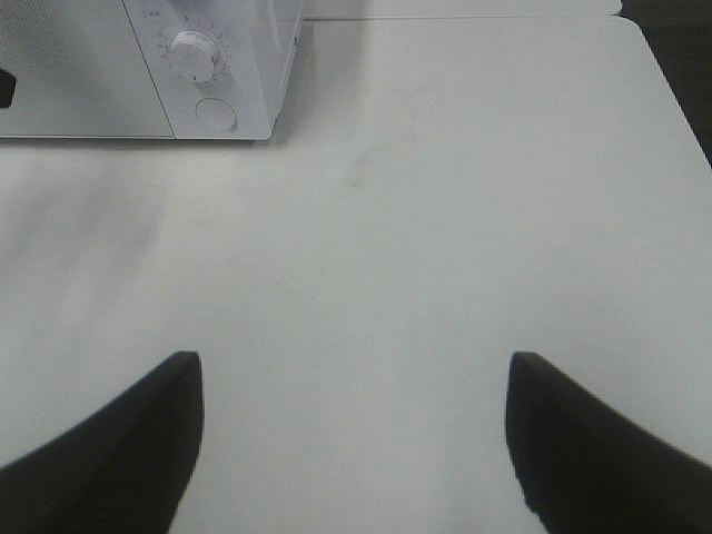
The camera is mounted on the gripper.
* **true distance the microwave near (112, 68) to point (186, 226):** 14.5 cm
* **3D distance between point (455, 135) and point (306, 507):** 35.8 cm
* **real distance point (475, 233) to point (675, 75):** 150.9 cm
